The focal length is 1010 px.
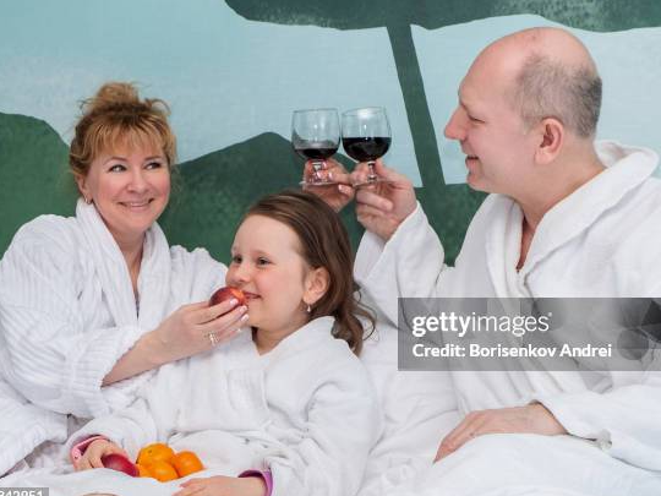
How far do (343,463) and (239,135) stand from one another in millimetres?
1337

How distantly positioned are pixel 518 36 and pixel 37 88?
5.85 feet

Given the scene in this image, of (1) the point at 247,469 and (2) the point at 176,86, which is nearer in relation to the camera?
(1) the point at 247,469

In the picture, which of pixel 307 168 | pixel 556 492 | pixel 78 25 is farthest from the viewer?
pixel 78 25

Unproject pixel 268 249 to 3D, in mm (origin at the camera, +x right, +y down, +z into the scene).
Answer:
(-161, 3, 2629)

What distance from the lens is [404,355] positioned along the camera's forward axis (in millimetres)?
2887

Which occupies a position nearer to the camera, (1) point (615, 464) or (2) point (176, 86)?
(1) point (615, 464)

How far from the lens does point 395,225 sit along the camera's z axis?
9.57 feet

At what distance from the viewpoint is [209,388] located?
2.66 meters

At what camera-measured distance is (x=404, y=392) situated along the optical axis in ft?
9.20

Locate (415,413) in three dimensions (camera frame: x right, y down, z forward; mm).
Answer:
(234, 455, 2773)

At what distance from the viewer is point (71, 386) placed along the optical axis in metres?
2.67

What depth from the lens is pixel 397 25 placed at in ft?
10.6

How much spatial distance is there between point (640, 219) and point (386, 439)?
885 millimetres

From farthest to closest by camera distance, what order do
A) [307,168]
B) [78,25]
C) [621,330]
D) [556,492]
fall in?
[78,25] → [307,168] → [621,330] → [556,492]

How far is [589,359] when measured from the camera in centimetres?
249

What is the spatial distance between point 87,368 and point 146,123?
754 mm

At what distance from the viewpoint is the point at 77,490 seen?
226 cm

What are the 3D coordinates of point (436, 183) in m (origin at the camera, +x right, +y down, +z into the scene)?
(0.34, -0.21, 3.24)

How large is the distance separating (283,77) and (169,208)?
22.8 inches

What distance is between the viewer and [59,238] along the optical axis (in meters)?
2.90

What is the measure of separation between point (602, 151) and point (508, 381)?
0.65 meters
